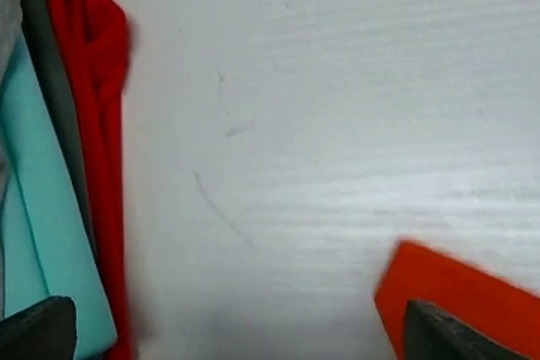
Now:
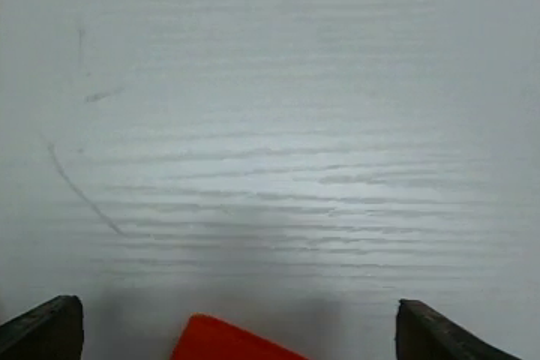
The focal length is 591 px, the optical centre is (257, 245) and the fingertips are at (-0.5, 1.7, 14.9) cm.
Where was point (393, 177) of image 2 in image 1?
[505, 191]
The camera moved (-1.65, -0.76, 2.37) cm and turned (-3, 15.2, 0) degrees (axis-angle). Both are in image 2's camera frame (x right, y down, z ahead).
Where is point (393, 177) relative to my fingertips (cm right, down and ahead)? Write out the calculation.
Same point in image 1: (505, 191)
Lens distortion: small
With the camera's turn undone = (505, 191) rotated by (3, -15.2, 0) degrees = (336, 164)
Parallax in x = 336 - 393 = -57 px
Pixels from centre = 336 - 257 = 79 px
Depth = (focal length * move right - pixels from centre * move ahead) / parallax = (591 * (-1.65) - 79 * 2.37) / (-57) = (-975.15 - 187.23) / (-57) = -1162.38 / (-57) = 20.4 cm
Right of the camera = (x - centre x) * depth / focal length = (393 - 257) * 20.4 / 591 = 4.7 cm
Down from the camera = (y - centre y) * depth / focal length = (177 - 245) * 20.4 / 591 = -2.3 cm
Offset = (right, down, depth) - fingertips = (4.7, -2.3, 20.4) - (-0.5, 1.7, 14.9) = (5.2, -4.0, 5.5) cm
Between the fingers? no
